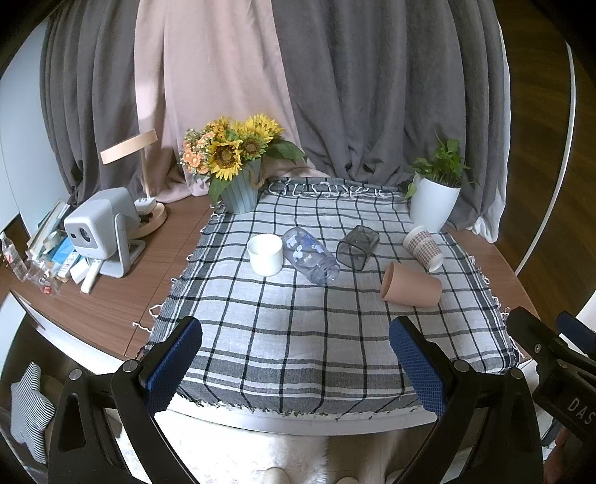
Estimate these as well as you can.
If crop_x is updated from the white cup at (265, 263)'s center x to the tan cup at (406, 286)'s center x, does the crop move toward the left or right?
Right
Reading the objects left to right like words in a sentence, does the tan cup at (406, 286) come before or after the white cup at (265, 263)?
After
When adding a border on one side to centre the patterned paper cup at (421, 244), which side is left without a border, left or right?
Left
